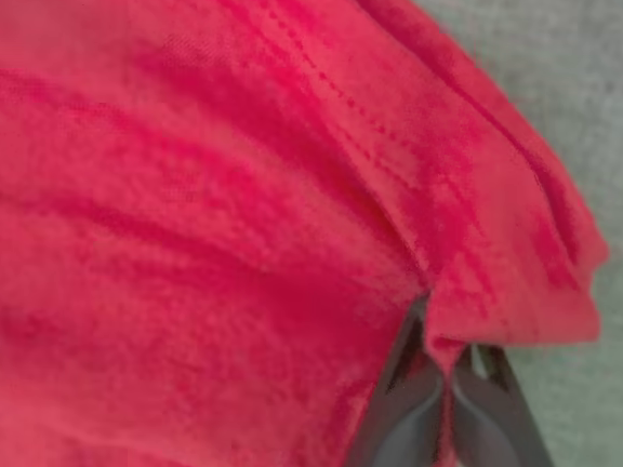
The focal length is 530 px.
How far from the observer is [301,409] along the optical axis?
0.117m

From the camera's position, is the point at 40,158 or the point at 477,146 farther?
the point at 40,158

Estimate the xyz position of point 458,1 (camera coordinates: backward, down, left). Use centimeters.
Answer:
(-10.6, -4.7, -2.9)

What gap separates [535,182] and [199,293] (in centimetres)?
7.5

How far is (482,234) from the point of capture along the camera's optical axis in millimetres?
97

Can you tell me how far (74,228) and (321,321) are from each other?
5.6 cm

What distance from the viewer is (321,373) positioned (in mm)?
116

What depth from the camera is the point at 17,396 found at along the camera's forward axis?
5.12 inches

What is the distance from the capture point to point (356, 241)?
0.367 ft

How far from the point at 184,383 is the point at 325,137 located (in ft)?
0.202

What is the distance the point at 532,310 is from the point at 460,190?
0.028m

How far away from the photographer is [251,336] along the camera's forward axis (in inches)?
4.71

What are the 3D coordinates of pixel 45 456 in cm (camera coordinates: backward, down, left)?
(-13.5, 5.3, 6.1)

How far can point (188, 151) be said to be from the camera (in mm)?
119

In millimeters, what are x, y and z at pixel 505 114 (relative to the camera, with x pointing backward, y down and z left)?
(-101, -24, -38)

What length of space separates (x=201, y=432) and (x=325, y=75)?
0.081m

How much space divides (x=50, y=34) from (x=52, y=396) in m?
0.076

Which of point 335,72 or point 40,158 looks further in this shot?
point 40,158

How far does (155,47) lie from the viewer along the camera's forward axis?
0.117 m

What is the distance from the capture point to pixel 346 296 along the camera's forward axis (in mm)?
116

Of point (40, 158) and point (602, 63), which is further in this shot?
point (40, 158)
